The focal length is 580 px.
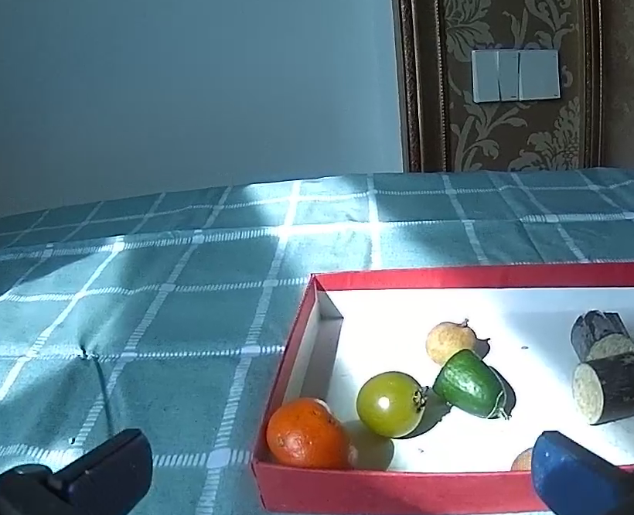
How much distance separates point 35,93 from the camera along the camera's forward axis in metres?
0.84

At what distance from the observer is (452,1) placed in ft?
2.77

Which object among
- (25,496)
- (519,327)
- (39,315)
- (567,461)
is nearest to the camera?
(25,496)

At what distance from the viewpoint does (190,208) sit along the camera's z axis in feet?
2.23

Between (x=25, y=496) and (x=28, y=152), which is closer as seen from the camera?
(x=25, y=496)

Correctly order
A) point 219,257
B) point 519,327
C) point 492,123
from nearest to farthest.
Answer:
point 519,327 < point 219,257 < point 492,123

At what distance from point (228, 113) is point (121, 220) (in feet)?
1.04

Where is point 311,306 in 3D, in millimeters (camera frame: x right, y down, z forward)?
(-4, 33, 384)

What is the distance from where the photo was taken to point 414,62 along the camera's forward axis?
86.0cm

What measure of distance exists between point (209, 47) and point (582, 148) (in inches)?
27.09

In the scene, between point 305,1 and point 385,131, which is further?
point 385,131

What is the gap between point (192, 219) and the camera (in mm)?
641

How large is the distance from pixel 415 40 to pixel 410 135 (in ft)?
0.51

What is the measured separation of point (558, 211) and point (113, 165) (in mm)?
693

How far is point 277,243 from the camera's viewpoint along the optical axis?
1.802 feet

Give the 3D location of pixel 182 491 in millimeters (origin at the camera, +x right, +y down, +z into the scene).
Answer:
(-68, 116, 267)

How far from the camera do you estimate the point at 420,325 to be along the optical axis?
384 mm

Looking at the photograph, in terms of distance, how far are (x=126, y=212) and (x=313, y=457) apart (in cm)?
53.6

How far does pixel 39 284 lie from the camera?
0.52 meters

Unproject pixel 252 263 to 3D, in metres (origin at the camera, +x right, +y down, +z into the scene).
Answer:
(-0.058, 0.005, 0.514)

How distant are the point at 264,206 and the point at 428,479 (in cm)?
47.1

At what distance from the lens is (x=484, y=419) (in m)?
0.29

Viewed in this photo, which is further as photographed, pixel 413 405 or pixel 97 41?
pixel 97 41
